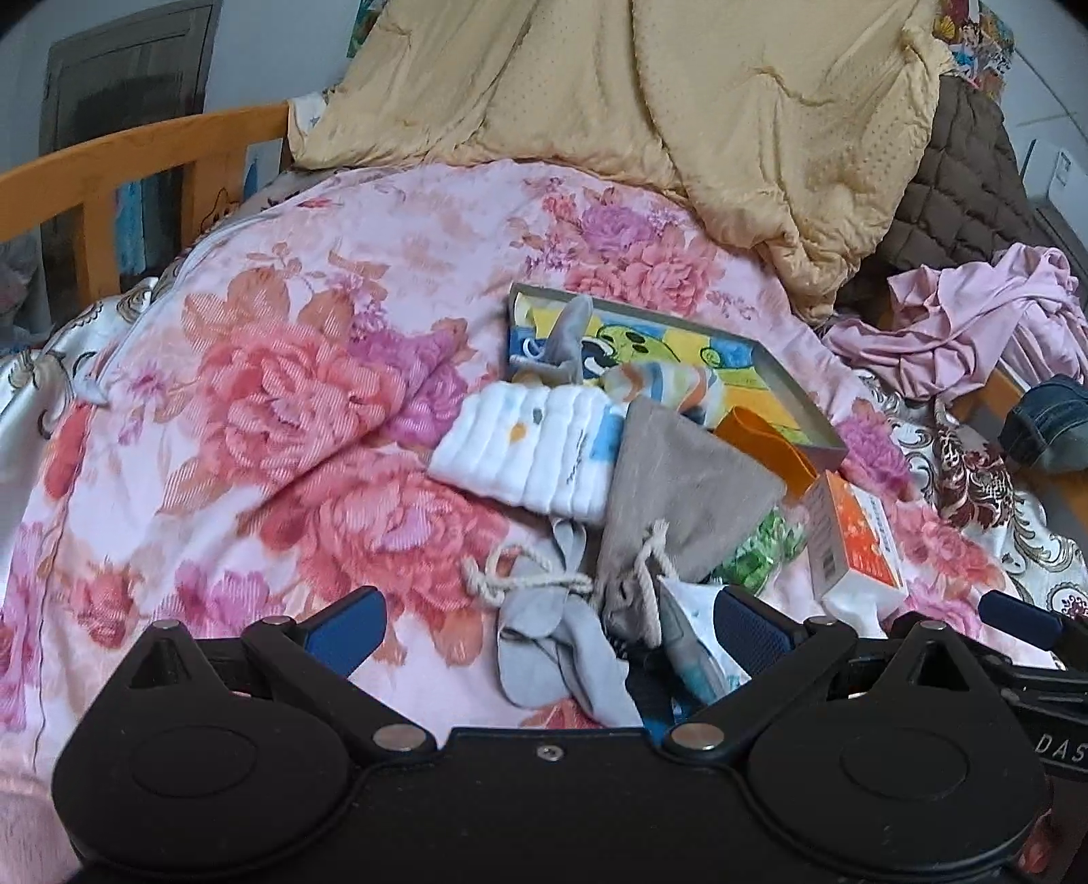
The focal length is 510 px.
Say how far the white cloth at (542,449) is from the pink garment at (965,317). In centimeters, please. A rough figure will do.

It's about 72 cm.

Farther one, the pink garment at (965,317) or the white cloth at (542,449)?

I'd go with the pink garment.

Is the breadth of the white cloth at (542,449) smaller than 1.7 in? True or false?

False

